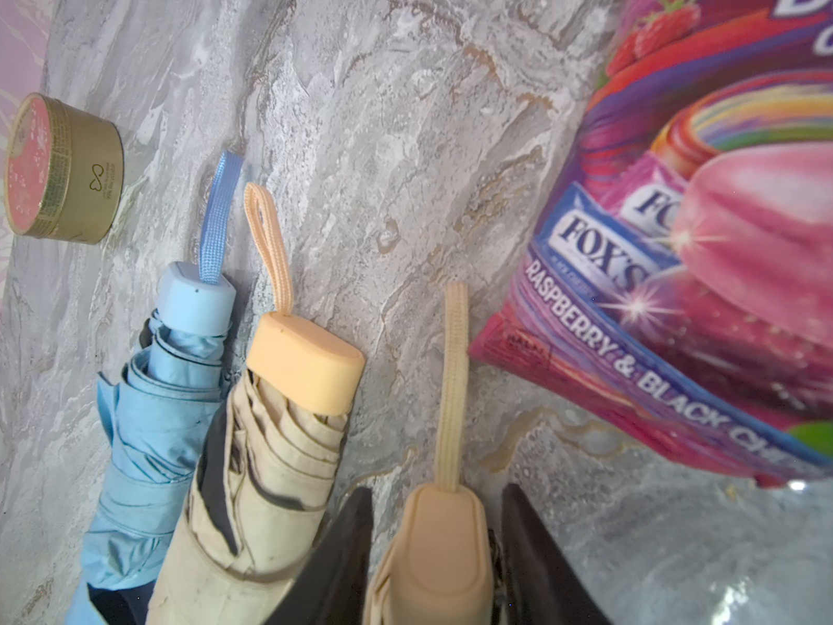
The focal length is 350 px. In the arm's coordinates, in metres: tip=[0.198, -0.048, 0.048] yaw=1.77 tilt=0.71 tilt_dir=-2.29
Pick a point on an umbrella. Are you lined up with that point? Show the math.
Umbrella: pixel (255, 504)
Going straight down, the gripper lands at: (482, 461)
Offset right in the picture: about -0.076 m
Offset up in the picture: about -0.016 m
Picture right, in the arm's axes = (cos(yaw), sin(yaw)) = (cos(1.77), sin(1.77)) = (-0.198, 0.980)
Picture up, in the arm's axes = (-sin(yaw), cos(yaw)) = (-0.980, -0.198)
Move = offset right * picture right + offset up * picture up = -0.076 * (-0.198, 0.980) + (-0.016) * (-0.980, -0.198) = (0.031, -0.071) m
Target = tip + move = (0.198, -0.048) + (0.031, -0.071) = (0.229, -0.119) m
Length of the move = sqrt(0.031^2 + (-0.071)^2) = 0.077 m
Lined up (within 0.02 m)? 0.077 >= 0.02, so no
